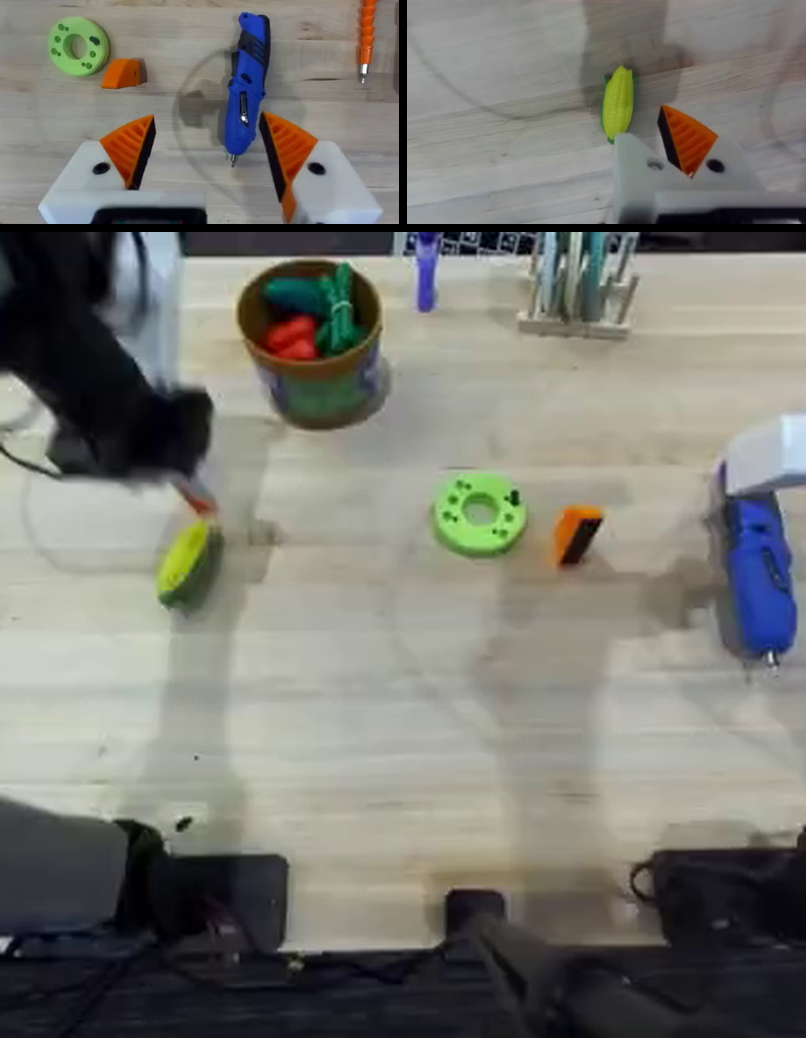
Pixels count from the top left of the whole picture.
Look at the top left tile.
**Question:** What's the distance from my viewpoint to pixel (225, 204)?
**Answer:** Looks like 39.1 centimeters.

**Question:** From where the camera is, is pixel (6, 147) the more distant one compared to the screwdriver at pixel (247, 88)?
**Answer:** Yep

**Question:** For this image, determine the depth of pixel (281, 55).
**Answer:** That's 34.9 centimeters.

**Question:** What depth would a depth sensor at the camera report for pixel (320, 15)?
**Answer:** That's 33.7 centimeters.

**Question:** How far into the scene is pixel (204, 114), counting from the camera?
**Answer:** Close to 36.9 centimeters.

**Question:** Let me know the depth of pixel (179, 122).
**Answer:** Depth: 37.4 centimeters.

